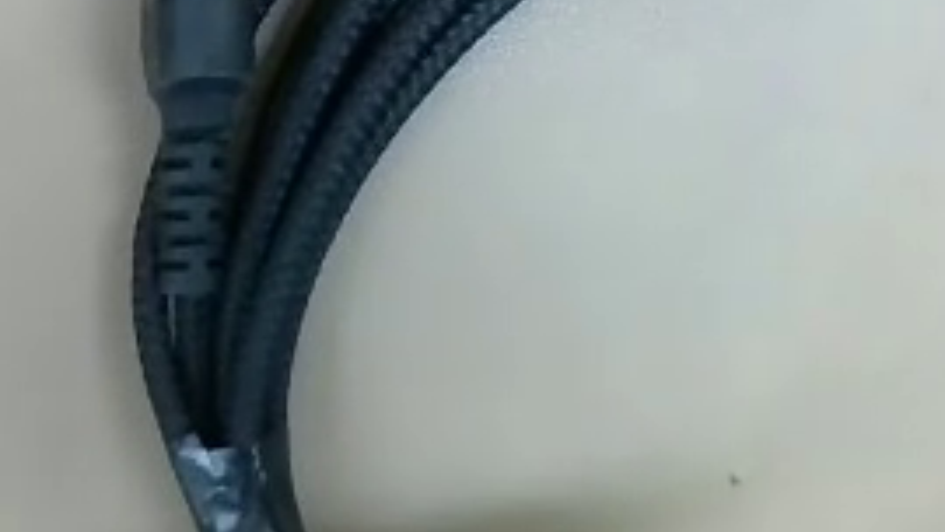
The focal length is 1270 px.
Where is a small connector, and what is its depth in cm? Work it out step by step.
Pixel: (197, 36)
Opposite edges: (145, 38), (253, 38)
Apparent size = 253 − 145 = 108 px
Real size ≈ 1.1 cm
Depth = focal length × real size / apparent size = 1270 × 1.1 / 108 = 12.9 cm
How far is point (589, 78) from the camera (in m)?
0.143
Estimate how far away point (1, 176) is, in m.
0.140
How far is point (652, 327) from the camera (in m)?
0.157
